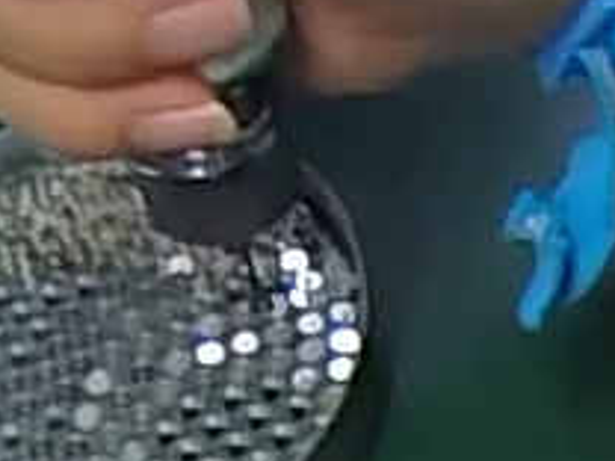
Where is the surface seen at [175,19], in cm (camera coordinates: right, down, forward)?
(-1.8, -2.9, 24.1)

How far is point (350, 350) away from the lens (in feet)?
1.073

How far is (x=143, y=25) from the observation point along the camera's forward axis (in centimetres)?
24.1

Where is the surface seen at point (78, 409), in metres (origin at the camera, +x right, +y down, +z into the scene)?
(-0.042, 0.034, 0.329)

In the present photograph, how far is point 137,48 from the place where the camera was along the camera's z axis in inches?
9.61

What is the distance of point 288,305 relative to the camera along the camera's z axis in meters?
0.333

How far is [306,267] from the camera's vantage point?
33.8cm

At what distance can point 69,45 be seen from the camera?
24.6cm

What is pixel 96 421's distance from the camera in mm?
326

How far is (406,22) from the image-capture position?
269 millimetres

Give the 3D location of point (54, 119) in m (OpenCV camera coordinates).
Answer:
(-0.036, -0.016, 0.255)

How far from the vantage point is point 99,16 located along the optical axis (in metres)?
0.242
